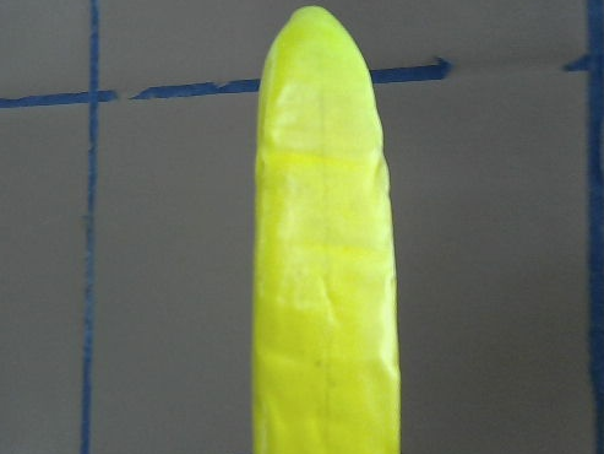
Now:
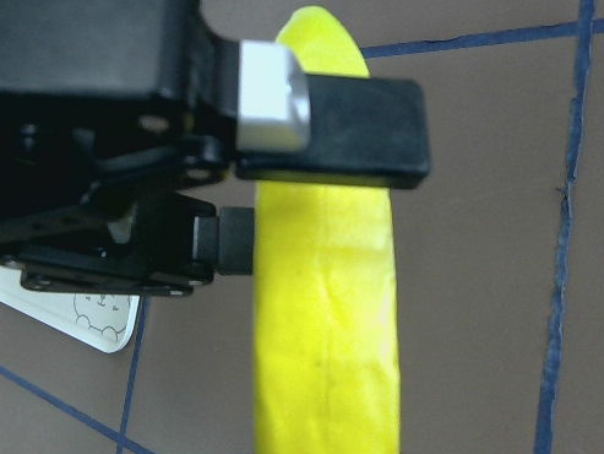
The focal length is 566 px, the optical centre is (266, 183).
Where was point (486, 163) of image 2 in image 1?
[45, 198]
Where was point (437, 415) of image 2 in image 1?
[28, 386]
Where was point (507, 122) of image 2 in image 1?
[55, 166]
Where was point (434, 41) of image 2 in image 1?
[10, 99]
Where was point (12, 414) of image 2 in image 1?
out of view
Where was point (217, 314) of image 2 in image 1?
out of view
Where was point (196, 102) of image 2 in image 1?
out of view
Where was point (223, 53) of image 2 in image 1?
moved
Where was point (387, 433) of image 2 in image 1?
moved
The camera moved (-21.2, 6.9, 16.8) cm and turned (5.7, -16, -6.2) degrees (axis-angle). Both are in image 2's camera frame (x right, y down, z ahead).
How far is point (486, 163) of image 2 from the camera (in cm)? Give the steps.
In image 1: (45, 198)
Lens distortion: small
Corrected for the turn = (45, 198) rotated by (-5.7, 16, 6.2) degrees = (209, 238)
Shift in x = 209 - 486 = -277 px
Pixels from centre = 209 - 266 = -57 px
Depth = (focal length * move right - pixels from centre * move ahead) / shift = (566 * (-21.2) - (-57) * 16.8) / (-277) = (-11999.2 - (-957.6)) / (-277) = -11041.6 / (-277) = 39.9 cm
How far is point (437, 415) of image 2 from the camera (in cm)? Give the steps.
In image 1: (28, 386)
Lens distortion: small
Corrected for the turn = (28, 386) rotated by (-5.7, 16, 6.2) degrees = (171, 415)
Shift in x = 171 - 437 = -266 px
Pixels from centre = 171 - 266 = -95 px
Depth = (focal length * move right - pixels from centre * move ahead) / shift = (566 * (-21.2) - (-95) * 16.8) / (-266) = (-11999.2 - (-1596)) / (-266) = -10403.2 / (-266) = 39.1 cm
